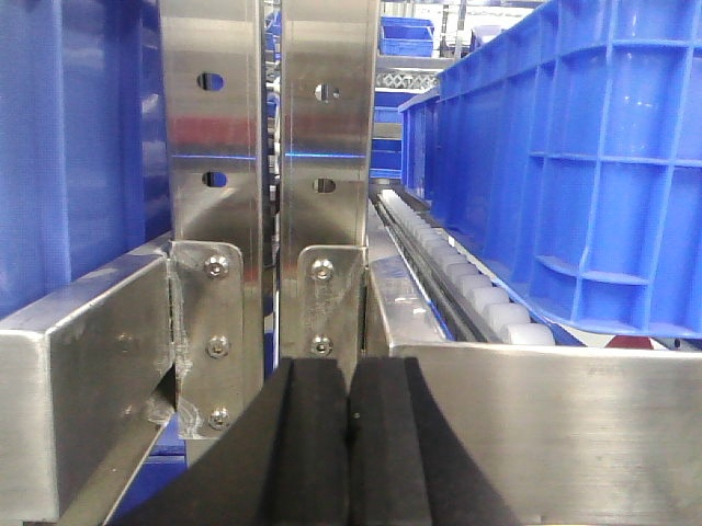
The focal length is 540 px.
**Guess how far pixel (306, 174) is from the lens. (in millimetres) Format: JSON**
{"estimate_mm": 267}

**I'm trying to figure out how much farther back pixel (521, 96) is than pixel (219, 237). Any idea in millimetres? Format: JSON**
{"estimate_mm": 46}

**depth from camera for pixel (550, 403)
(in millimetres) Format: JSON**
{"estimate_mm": 193}

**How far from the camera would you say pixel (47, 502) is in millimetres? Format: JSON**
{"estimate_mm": 188}

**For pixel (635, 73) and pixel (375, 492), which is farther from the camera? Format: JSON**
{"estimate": "pixel (635, 73)"}

